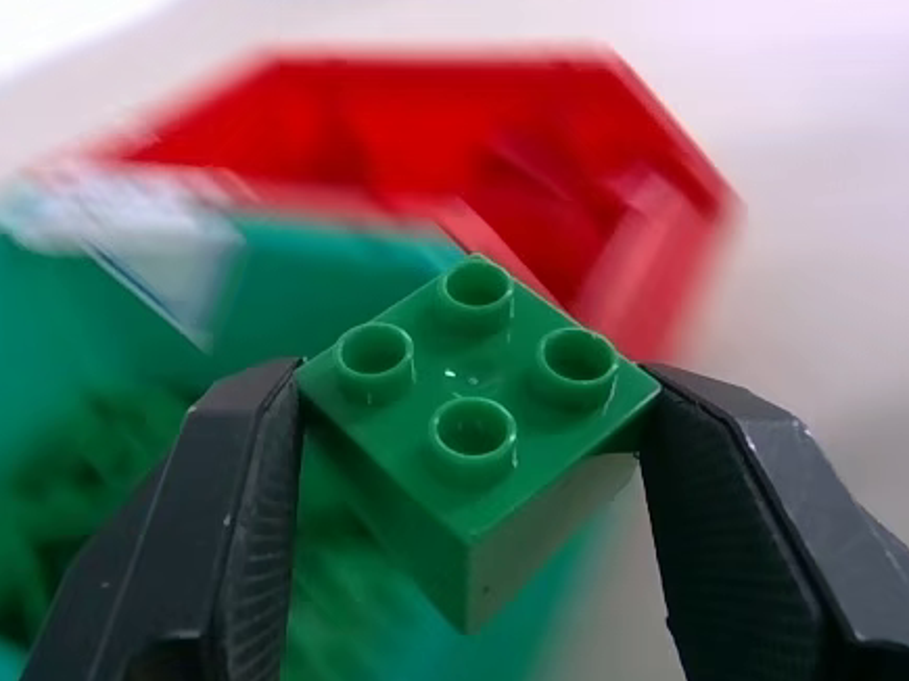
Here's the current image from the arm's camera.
How wide do my fingers need to spread to hold the green block at 477,404? Tell me briefly. roughly 35 mm
the depth at the green block at 477,404? Tell me briefly. 90 mm.
